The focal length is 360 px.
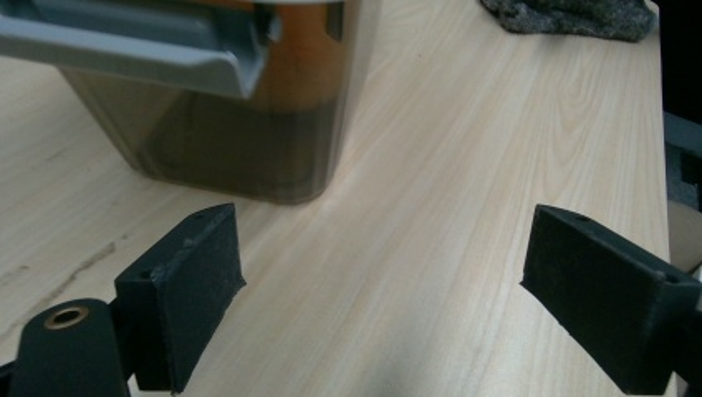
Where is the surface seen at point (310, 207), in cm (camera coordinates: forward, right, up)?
(20.8, -2.3, -0.5)

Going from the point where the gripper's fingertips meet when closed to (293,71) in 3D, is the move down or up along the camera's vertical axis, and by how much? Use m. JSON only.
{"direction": "up", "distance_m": 0.053}

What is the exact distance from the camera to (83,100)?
0.537ft

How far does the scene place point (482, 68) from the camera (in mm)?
321

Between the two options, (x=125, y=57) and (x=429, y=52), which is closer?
(x=125, y=57)

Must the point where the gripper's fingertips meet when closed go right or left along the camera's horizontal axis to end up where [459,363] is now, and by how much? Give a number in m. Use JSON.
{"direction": "right", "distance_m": 0.039}

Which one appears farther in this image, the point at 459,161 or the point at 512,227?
the point at 459,161

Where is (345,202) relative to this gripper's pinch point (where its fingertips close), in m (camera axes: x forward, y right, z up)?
(0.099, -0.013, 0.005)

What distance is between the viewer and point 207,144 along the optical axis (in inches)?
6.84

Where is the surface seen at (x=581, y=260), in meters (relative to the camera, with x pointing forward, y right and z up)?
(0.079, 0.051, -0.014)

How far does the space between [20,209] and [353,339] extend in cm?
18.9

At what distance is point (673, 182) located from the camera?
3.984ft

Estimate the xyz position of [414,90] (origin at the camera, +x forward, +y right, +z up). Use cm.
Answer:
(29.2, 5.2, 8.8)

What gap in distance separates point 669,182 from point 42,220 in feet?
5.302

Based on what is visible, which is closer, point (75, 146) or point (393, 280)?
point (393, 280)

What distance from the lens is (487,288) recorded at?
0.184 meters

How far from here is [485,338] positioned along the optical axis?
0.551ft

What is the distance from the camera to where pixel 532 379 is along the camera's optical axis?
0.158 meters

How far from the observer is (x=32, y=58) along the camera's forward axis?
105mm

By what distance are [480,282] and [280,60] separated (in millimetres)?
144

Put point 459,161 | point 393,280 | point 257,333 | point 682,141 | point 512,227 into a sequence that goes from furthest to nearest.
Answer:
point 682,141
point 459,161
point 512,227
point 393,280
point 257,333

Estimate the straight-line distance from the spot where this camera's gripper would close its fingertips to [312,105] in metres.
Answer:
0.062

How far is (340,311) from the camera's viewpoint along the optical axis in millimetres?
171

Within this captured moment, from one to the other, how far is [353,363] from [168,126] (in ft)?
0.450

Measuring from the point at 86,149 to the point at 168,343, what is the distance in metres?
0.211

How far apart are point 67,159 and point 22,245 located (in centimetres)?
6.0

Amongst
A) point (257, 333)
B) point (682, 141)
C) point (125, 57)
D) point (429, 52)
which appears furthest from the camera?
point (682, 141)
